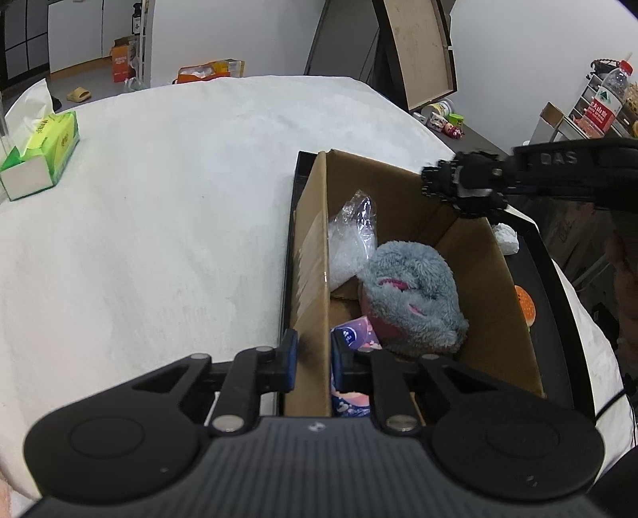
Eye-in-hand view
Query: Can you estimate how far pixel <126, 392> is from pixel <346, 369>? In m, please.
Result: Roughly 0.070m.
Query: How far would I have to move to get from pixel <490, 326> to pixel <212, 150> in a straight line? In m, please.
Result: approx 0.388m
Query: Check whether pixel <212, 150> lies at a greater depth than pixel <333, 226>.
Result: Yes
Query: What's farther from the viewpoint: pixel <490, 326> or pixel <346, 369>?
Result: It's pixel <490, 326>.
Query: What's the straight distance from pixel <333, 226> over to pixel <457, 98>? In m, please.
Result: Roughly 1.030m in a straight line.
